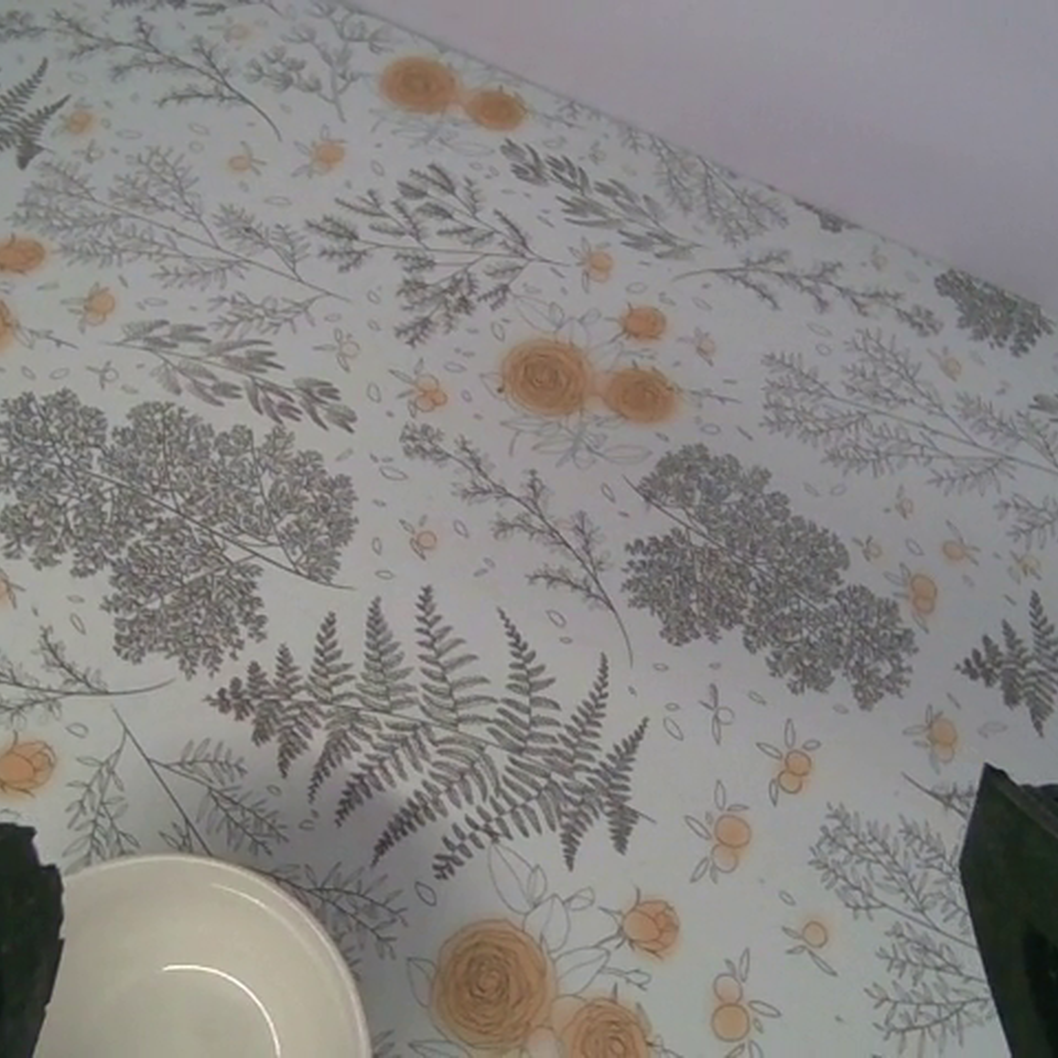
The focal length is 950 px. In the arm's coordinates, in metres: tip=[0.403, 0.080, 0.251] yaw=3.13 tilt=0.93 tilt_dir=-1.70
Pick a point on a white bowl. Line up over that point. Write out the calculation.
White bowl: pixel (201, 970)
Where the gripper would land: (407, 975)
Error right in the image ≈ -0.066 m
Error up in the image ≈ 0.000 m
Image right, in the arm's axes = (cos(yaw), sin(yaw)) = (cos(3.13), sin(3.13)) = (-1.000, 0.012)
Image up, in the arm's axes = (-sin(yaw), cos(yaw)) = (-0.012, -1.000)
Move = error right × image right + error up × image up = -0.066 × (-1.000, 0.012) + 0.000 × (-0.012, -1.000) = (0.066, -0.001) m
New position = tip + move = (0.403, 0.080) + (0.066, -0.001) = (0.469, 0.079) m
Distance to move = √(0.066² + (-0.001)²) = 0.066 m
Lined up already (within 0.02 m)? 0.066 ≥ 0.02, so no
